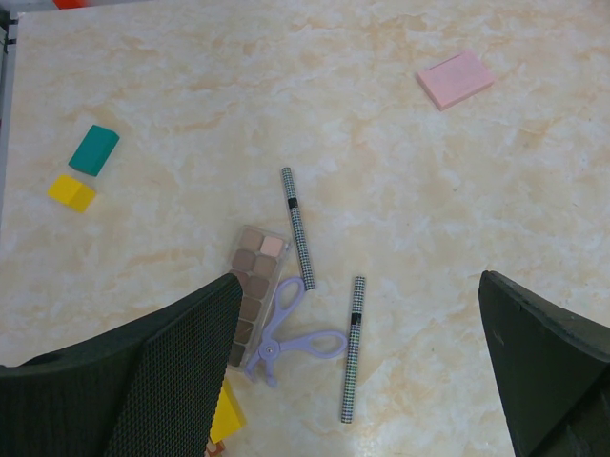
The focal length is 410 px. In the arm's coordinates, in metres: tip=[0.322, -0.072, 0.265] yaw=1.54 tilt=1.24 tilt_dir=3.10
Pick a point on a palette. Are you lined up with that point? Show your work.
Palette: pixel (258, 254)
Where the gripper would land if lowered vertically: (350, 346)
Gap right in the picture ≈ -0.090 m
Gap up in the picture ≈ 0.085 m
Picture right, in the arm's axes = (cos(yaw), sin(yaw)) = (cos(1.54), sin(1.54)) = (0.031, 1.000)
Picture up, in the arm's axes = (-sin(yaw), cos(yaw)) = (-1.000, 0.031)
Move = gap right · picture right + gap up · picture up = -0.090 · (0.031, 1.000) + 0.085 · (-1.000, 0.031) = (-0.088, -0.087) m
Goal = tip + move = (0.322, -0.072) + (-0.088, -0.087) = (0.234, -0.159) m
Length of the move = √((-0.088)² + (-0.087)²) = 0.124 m
Lined up (within 0.02 m)? 0.124 ≥ 0.02, so no
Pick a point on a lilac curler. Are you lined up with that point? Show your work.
Lilac curler: pixel (267, 354)
Where the gripper would land if lowered vertically: (350, 346)
Gap right in the picture ≈ -0.073 m
Gap up in the picture ≈ -0.008 m
Picture right, in the arm's axes = (cos(yaw), sin(yaw)) = (cos(1.54), sin(1.54)) = (0.031, 1.000)
Picture up, in the arm's axes = (-sin(yaw), cos(yaw)) = (-1.000, 0.031)
Move = gap right · picture right + gap up · picture up = -0.073 · (0.031, 1.000) + (-0.008) · (-1.000, 0.031) = (0.006, -0.073) m
Goal = tip + move = (0.322, -0.072) + (0.006, -0.073) = (0.328, -0.145) m
Length of the move = √(0.006² + (-0.073)²) = 0.073 m
Lined up (within 0.02 m)? 0.073 ≥ 0.02, so no
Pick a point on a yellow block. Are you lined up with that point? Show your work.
Yellow block: pixel (68, 190)
Where the gripper would land if lowered vertically: (350, 346)
Gap right in the picture ≈ -0.270 m
Gap up in the picture ≈ 0.137 m
Picture right, in the arm's axes = (cos(yaw), sin(yaw)) = (cos(1.54), sin(1.54)) = (0.031, 1.000)
Picture up, in the arm's axes = (-sin(yaw), cos(yaw)) = (-1.000, 0.031)
Move = gap right · picture right + gap up · picture up = -0.270 · (0.031, 1.000) + 0.137 · (-1.000, 0.031) = (-0.145, -0.266) m
Goal = tip + move = (0.322, -0.072) + (-0.145, -0.266) = (0.177, -0.338) m
Length of the move = √((-0.145)² + (-0.266)²) = 0.303 m
Lined up (within 0.02 m)? 0.303 ≥ 0.02, so no
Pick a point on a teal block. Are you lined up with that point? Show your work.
Teal block: pixel (95, 148)
Where the gripper would land if lowered vertically: (350, 346)
Gap right in the picture ≈ -0.262 m
Gap up in the picture ≈ 0.190 m
Picture right, in the arm's axes = (cos(yaw), sin(yaw)) = (cos(1.54), sin(1.54)) = (0.031, 1.000)
Picture up, in the arm's axes = (-sin(yaw), cos(yaw)) = (-1.000, 0.031)
Move = gap right · picture right + gap up · picture up = -0.262 · (0.031, 1.000) + 0.190 · (-1.000, 0.031) = (-0.198, -0.256) m
Goal = tip + move = (0.322, -0.072) + (-0.198, -0.256) = (0.124, -0.328) m
Length of the move = √((-0.198)² + (-0.256)²) = 0.324 m
Lined up (within 0.02 m)? 0.324 ≥ 0.02, so no
